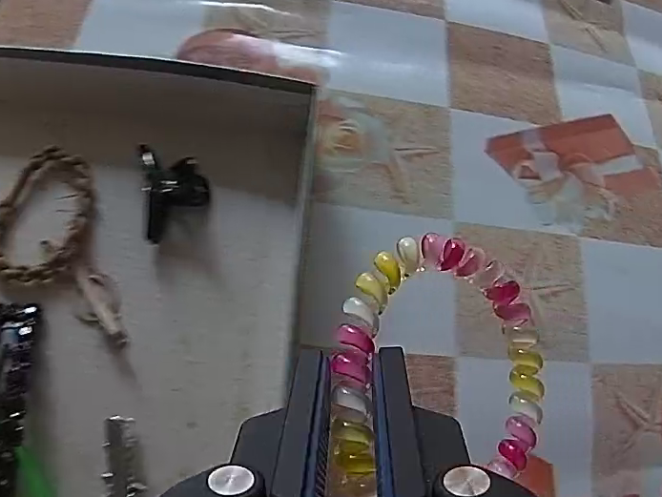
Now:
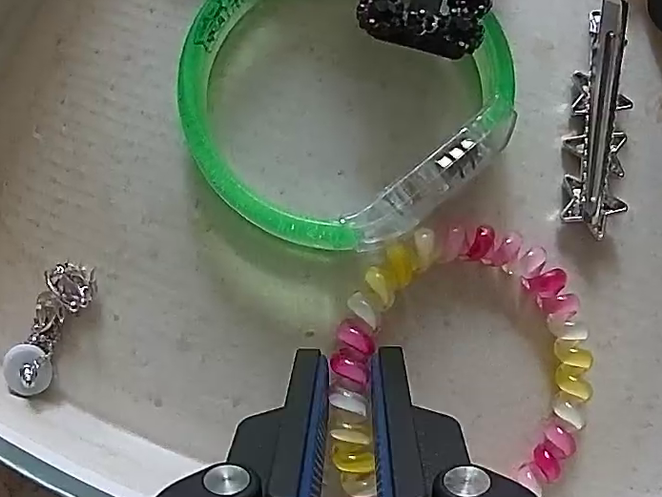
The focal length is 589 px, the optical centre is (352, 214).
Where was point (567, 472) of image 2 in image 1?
out of view
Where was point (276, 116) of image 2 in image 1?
out of view
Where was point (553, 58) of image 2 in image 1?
[91, 465]
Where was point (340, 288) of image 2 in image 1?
out of view
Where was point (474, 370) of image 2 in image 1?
out of view
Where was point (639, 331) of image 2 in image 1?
out of view
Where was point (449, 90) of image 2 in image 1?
out of view
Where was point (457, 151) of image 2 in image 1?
out of view
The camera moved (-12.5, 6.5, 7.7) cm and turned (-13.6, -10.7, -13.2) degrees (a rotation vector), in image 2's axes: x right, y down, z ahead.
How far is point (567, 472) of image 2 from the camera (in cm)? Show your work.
In image 1: out of view, so can't triangulate
Depth ≈ 12.9 cm
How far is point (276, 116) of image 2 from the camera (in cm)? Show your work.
In image 1: out of view, so can't triangulate
Depth ≈ 13.8 cm
